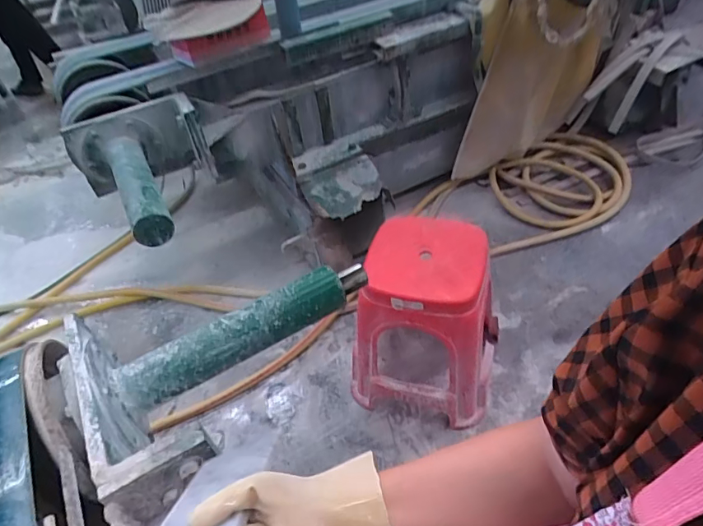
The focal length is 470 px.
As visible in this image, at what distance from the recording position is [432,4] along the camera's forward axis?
1651 millimetres

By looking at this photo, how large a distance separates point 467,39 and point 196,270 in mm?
1330

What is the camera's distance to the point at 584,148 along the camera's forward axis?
222.9 centimetres

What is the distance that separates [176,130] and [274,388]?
0.806m

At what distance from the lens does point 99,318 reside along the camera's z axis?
1678mm

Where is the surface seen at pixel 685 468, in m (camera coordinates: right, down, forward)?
(0.139, 0.086, 0.193)

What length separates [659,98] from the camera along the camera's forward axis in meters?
2.096

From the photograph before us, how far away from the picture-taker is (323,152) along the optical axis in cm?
156.9

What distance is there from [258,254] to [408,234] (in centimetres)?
82.0

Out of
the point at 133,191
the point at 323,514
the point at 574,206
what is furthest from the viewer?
the point at 574,206

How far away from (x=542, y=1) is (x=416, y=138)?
60.4cm

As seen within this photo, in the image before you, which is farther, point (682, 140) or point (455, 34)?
point (682, 140)

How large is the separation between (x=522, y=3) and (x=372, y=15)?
19.61 inches

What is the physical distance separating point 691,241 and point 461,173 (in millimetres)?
1824

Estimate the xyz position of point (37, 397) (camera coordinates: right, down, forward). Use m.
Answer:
(-0.419, 0.180, 0.621)

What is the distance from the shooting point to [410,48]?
1.537 meters

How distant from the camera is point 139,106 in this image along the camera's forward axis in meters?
1.158

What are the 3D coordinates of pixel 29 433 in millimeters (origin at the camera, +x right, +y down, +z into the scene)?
(-401, 212, 578)

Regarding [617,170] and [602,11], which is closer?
[602,11]

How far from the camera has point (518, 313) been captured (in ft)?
5.218

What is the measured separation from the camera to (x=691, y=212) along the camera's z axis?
1904 millimetres

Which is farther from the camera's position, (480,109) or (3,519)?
(480,109)

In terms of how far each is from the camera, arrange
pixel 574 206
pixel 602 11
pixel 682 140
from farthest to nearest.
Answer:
pixel 682 140
pixel 574 206
pixel 602 11
